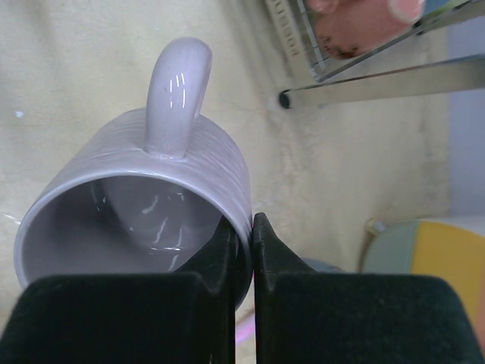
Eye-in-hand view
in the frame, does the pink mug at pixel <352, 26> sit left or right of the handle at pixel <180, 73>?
right
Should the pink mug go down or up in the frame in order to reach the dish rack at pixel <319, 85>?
down
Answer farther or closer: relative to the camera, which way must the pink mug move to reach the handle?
closer
